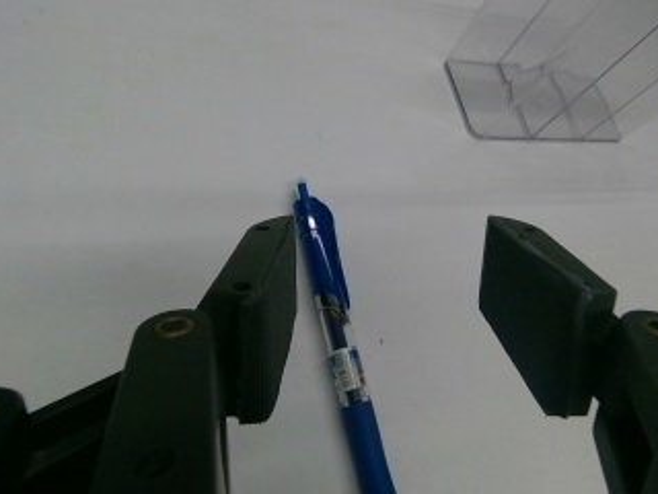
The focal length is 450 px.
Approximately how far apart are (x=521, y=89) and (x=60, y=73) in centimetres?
22.9

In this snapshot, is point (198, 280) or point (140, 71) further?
point (140, 71)

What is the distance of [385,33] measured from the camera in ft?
0.857

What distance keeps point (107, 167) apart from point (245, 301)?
0.136m

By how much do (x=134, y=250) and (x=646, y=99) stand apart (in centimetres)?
27.7

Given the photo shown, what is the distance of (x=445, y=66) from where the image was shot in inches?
10.45

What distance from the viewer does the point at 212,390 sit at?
6.2 cm

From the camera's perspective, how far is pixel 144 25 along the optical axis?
0.215m

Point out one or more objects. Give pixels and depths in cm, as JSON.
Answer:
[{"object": "pen", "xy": [342, 340], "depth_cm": 17.5}]

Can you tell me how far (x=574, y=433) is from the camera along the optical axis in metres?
0.195

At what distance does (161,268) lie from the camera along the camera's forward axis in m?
0.175

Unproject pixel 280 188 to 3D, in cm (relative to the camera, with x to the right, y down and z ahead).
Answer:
(-2.1, -2.6, 20.2)

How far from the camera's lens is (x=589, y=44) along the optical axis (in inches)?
7.69

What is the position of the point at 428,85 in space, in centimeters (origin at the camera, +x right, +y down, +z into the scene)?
(5.8, -9.3, 25.5)

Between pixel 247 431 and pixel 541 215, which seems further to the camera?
pixel 541 215

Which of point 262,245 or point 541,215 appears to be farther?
point 541,215

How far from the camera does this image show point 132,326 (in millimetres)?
164
